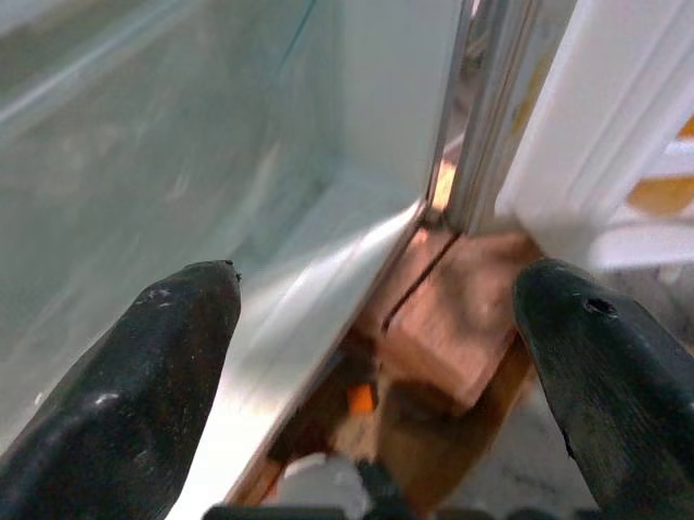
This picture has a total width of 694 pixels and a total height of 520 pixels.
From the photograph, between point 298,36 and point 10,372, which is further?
point 298,36

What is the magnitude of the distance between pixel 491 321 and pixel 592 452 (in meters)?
0.366

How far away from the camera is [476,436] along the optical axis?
0.516 m

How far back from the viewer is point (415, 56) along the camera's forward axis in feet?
0.989

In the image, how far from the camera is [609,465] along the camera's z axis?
69mm

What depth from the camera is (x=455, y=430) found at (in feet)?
1.740

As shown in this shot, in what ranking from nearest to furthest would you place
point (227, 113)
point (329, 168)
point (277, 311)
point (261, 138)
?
point (227, 113), point (261, 138), point (277, 311), point (329, 168)

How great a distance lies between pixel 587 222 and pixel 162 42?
0.270 metres

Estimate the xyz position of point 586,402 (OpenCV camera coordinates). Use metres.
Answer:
(0.039, 0.024, 0.074)

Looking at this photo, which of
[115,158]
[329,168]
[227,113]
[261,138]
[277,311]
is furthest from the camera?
[329,168]

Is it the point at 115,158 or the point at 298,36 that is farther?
the point at 298,36

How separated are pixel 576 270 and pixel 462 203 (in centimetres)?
31.9

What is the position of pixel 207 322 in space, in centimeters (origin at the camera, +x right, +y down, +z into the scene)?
(-2.6, 1.1, 8.0)

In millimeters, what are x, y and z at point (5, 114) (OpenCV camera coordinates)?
(-121, -51, 153)

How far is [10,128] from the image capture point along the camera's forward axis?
0.157 meters

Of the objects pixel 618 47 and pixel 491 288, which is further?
pixel 491 288

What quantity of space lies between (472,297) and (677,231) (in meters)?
0.183

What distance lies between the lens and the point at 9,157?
16.4 centimetres

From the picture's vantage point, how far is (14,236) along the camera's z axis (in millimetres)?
189

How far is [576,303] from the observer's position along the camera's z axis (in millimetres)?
78

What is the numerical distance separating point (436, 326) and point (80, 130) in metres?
0.330

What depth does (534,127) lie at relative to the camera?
304 mm

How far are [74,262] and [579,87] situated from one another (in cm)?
29.7
